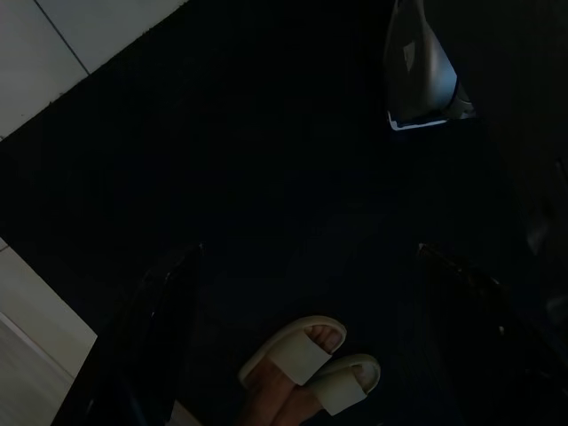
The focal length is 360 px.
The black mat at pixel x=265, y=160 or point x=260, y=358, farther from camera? point x=260, y=358
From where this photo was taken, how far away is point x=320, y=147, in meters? about 0.492 m
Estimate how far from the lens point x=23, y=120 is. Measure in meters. about 0.481 m
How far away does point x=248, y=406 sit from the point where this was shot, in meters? about 0.574 m
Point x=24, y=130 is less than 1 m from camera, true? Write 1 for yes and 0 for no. 1
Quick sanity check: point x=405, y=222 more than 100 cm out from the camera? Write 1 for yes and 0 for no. 0
